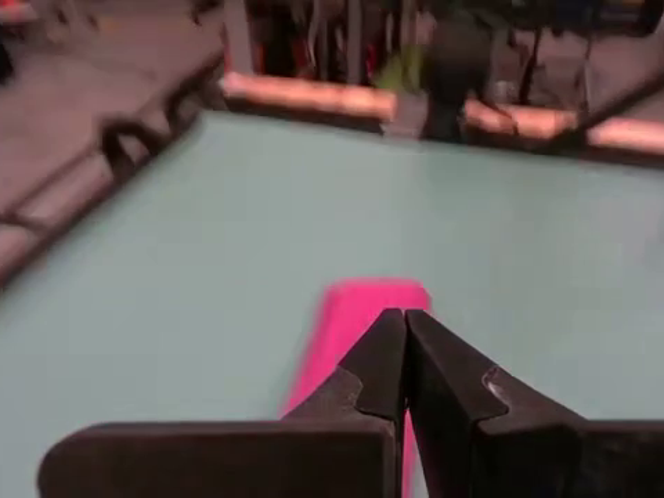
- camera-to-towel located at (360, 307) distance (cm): 38.2
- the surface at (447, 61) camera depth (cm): 54.5
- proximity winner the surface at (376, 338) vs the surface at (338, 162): surface at (376, 338)
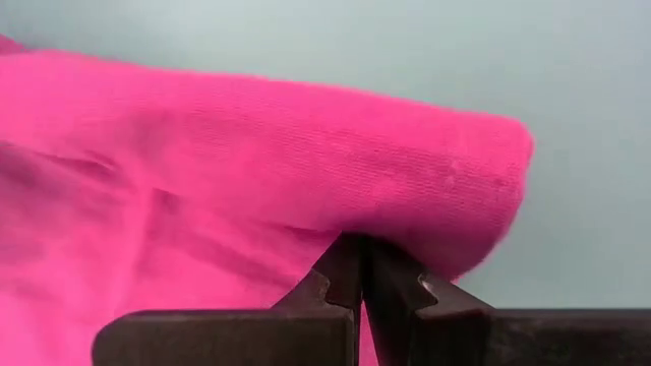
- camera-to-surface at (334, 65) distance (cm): 12.1
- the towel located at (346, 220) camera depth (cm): 10.5
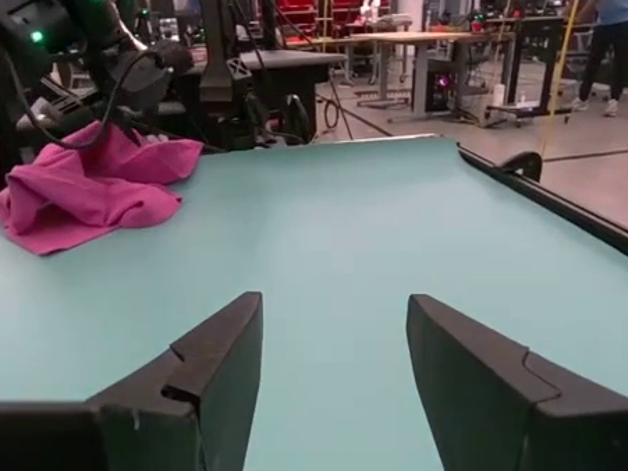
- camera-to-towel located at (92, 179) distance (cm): 58.7
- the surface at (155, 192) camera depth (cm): 57.5
